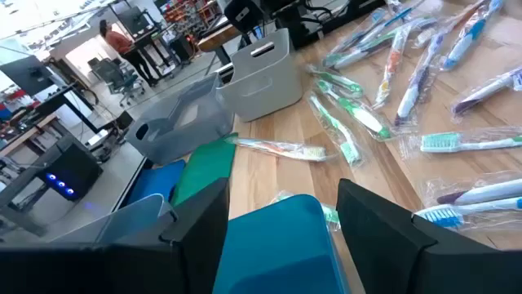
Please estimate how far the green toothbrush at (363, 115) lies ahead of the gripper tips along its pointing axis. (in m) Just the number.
0.238

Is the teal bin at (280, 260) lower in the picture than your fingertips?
yes

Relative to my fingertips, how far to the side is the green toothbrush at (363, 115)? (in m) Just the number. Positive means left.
-0.118

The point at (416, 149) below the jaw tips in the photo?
no

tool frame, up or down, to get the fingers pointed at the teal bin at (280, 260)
down

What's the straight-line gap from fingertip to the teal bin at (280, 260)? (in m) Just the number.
0.147

